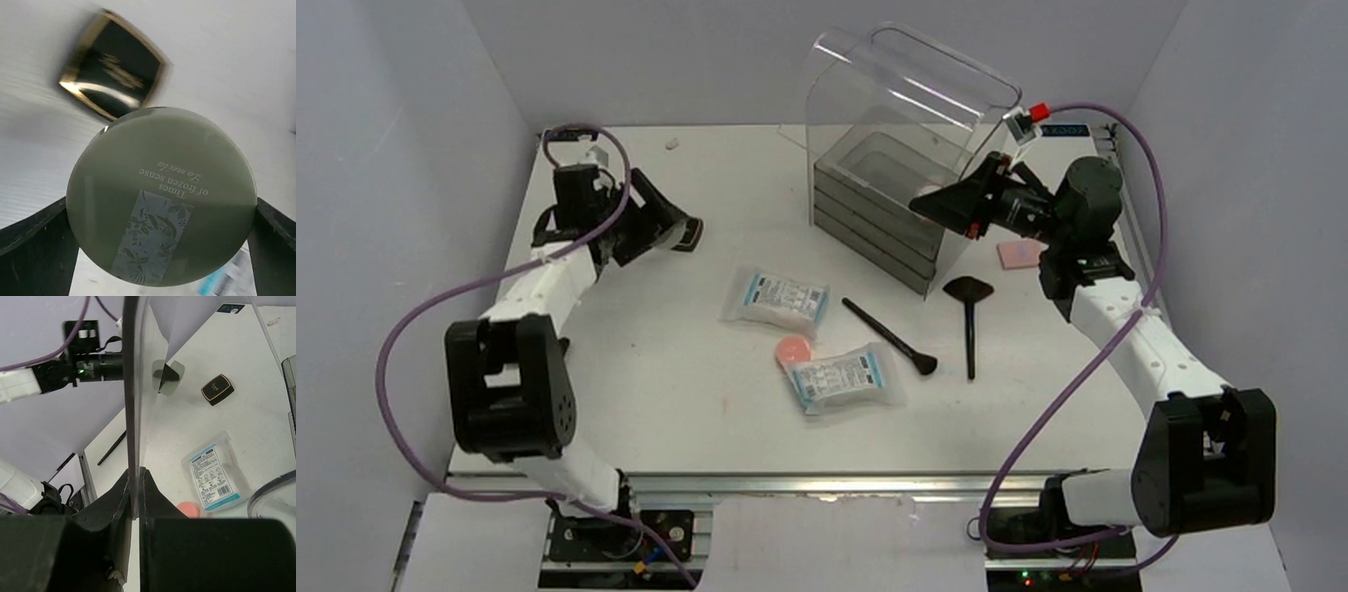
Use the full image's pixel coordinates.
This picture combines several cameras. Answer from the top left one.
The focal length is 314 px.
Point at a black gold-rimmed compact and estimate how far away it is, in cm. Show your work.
Location: (112, 64)
Opposite edges: (77, 42), (150, 95)
Span in pixels = sqrt((150 - 77)**2 + (95 - 42)**2) = 90 px
Real span ~ 6.5 cm
Depth = focal length * real span / span in pixels = 314 * 6.5 / 90 = 22.7 cm
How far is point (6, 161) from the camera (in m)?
0.212
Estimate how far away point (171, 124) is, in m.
0.113
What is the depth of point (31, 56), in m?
0.213
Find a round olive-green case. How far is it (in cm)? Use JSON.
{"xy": [162, 196], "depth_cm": 12.0}
